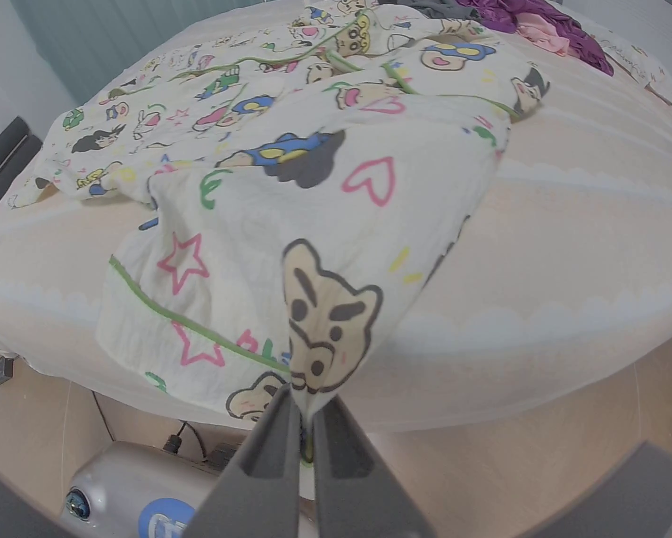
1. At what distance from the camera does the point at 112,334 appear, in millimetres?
76 mm
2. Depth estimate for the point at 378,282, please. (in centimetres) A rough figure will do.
8 cm
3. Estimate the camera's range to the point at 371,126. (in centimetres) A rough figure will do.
10 cm
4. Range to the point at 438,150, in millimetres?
90 mm
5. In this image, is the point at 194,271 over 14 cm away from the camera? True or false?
False
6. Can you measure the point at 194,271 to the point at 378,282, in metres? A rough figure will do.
0.07 m
